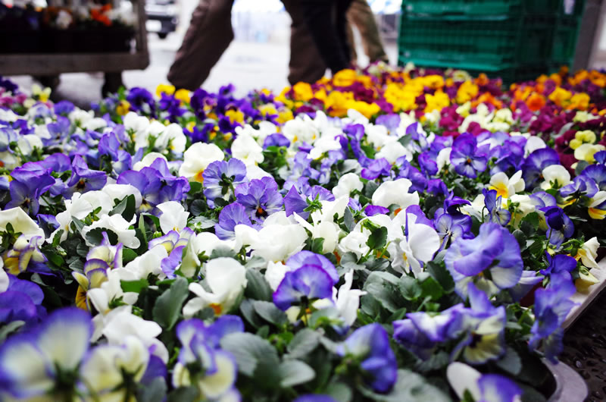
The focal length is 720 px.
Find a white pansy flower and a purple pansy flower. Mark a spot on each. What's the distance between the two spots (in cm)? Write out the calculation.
White pansy flower: pixel (272, 240), depth ≈ 53.1 cm
Purple pansy flower: pixel (551, 315), depth ≈ 45.8 cm
Gap in the image plane ≈ 18.7 cm
Depth gap = 53.1 − 45.8 = 7.3 cm
Straight-line distance = √(gap in the image plane² + depth gap²) = √(18.7² + 7.3²) = 20.1 cm
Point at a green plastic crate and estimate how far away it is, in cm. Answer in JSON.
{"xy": [476, 41], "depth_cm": 209.7}
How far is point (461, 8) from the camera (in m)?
2.07
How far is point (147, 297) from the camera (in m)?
0.49
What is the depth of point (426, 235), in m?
0.54
